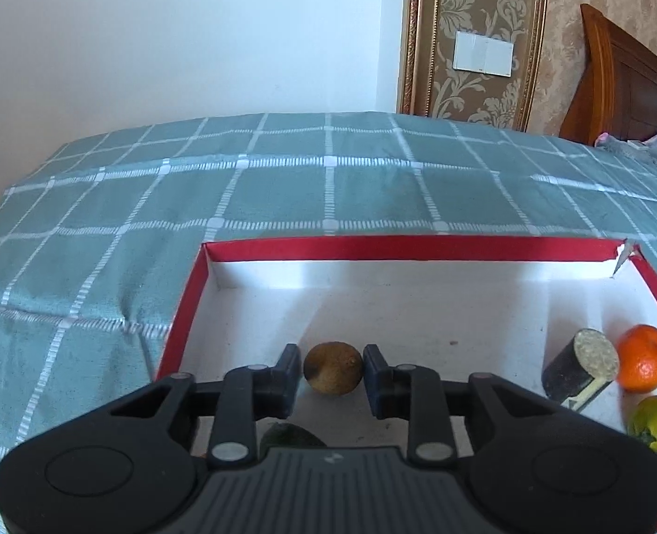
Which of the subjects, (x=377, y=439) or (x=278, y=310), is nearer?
(x=377, y=439)

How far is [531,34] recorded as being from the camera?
0.596m

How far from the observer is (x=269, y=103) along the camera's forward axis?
26.06 inches

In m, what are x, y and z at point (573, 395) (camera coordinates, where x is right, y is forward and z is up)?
(0.124, 0.135, -0.065)

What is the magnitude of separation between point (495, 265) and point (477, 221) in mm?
80

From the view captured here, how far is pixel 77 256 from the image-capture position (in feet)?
0.760

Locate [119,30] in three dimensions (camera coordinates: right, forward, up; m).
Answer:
(-0.403, 0.460, 0.453)

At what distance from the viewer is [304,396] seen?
15.7 centimetres

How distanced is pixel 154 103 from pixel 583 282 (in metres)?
0.744

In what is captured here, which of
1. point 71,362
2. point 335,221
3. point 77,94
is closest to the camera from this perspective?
point 71,362

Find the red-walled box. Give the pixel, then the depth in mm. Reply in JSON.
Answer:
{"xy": [407, 244], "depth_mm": 199}

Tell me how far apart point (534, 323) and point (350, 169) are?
0.733 feet

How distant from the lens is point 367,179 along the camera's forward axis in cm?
31.9

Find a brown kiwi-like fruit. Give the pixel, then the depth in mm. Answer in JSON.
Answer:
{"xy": [333, 368], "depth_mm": 141}

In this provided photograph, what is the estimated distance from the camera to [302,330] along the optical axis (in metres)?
0.186

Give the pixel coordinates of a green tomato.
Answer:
[653, 422]

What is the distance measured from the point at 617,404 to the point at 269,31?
744 mm

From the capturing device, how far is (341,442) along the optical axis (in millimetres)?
140

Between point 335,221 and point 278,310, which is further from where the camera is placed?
point 335,221

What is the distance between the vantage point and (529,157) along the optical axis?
0.391m
